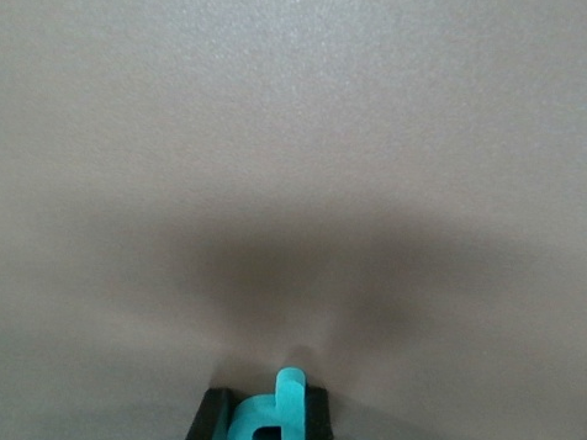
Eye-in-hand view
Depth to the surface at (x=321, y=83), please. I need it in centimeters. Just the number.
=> 13.6
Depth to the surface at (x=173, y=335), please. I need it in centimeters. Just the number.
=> 15.0
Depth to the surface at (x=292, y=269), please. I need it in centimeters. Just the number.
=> 14.6
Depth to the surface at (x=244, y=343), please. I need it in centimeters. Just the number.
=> 15.0
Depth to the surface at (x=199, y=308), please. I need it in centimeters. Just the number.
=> 14.8
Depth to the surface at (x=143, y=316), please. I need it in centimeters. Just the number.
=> 14.9
